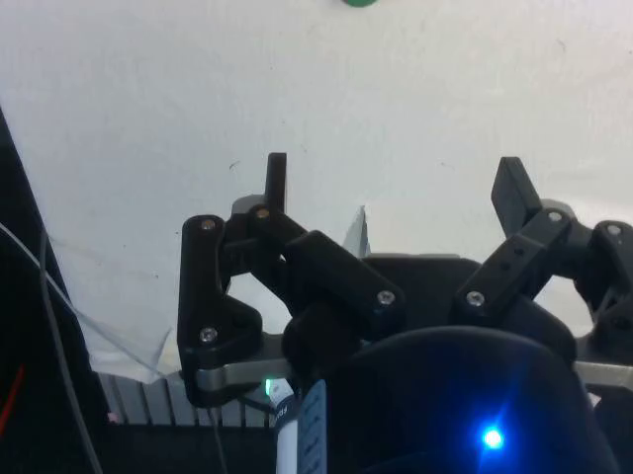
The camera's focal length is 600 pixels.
1. How far off is point [156, 319] from whoever took this picture? Use centimetres.
It's about 84.8 cm away.
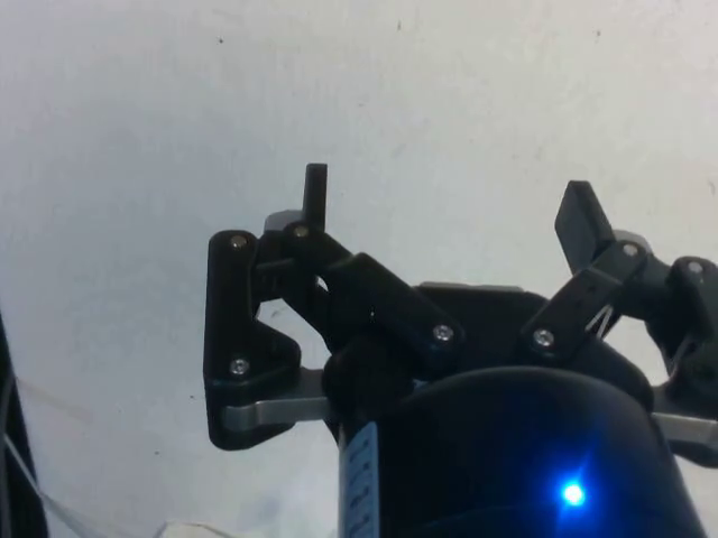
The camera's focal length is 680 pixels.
2. How far off is point [17, 29] from whoever took this picture? Use centimetres.
It's about 44.0 cm away.
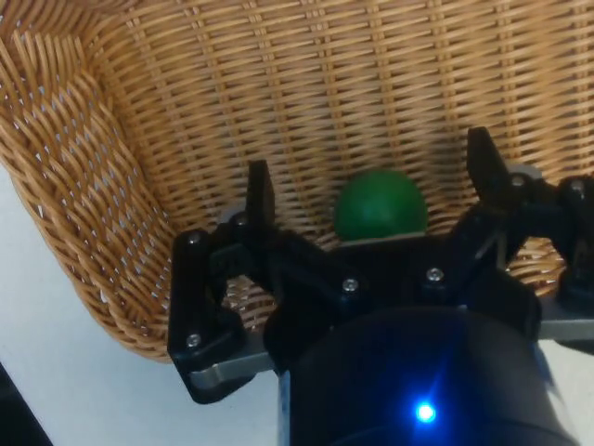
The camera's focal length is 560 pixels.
3. How far off is point [362, 407] from whoever took this picture? Use centimetres.
It's about 10.7 cm away.
